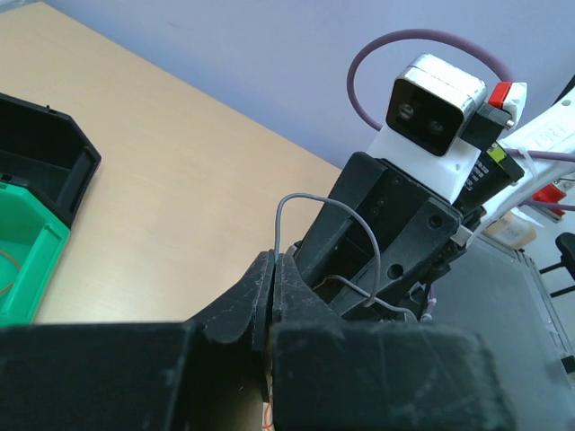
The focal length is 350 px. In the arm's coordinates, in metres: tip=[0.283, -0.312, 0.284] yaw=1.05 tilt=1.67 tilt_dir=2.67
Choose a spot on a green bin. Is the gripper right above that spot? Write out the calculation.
Green bin: at (34, 235)
Going straight down, the gripper lands at: (152, 424)
Offset right in the image ~ -0.162 m
Offset up in the image ~ 0.144 m
Image right, in the arm's axes = (cos(yaw), sin(yaw)) = (cos(1.05), sin(1.05)) = (0.498, 0.867)
Image up, in the arm's axes = (-sin(yaw), cos(yaw)) = (-0.867, 0.498)
Move = offset right * image right + offset up * image up = -0.162 * (0.498, 0.867) + 0.144 * (-0.867, 0.498) = (-0.206, -0.069) m
New position = tip + move = (0.283, -0.312) + (-0.206, -0.069) = (0.077, -0.381) m
Distance to move = sqrt((-0.206)**2 + (-0.069)**2) = 0.217 m
Lined up (within 0.02 m)? 0.217 >= 0.02, so no
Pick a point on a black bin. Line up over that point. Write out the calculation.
Black bin: at (48, 157)
Going straight down, the gripper lands at: (152, 424)
Offset right in the image ~ -0.201 m
Offset up in the image ~ 0.264 m
Image right, in the arm's axes = (cos(yaw), sin(yaw)) = (cos(1.05), sin(1.05)) = (0.498, 0.867)
Image up, in the arm's axes = (-sin(yaw), cos(yaw)) = (-0.867, 0.498)
Move = offset right * image right + offset up * image up = -0.201 * (0.498, 0.867) + 0.264 * (-0.867, 0.498) = (-0.329, -0.043) m
New position = tip + move = (0.283, -0.312) + (-0.329, -0.043) = (-0.046, -0.355) m
Distance to move = sqrt((-0.329)**2 + (-0.043)**2) = 0.332 m
Lined up to begin with (within 0.02 m)? 0.332 >= 0.02, so no
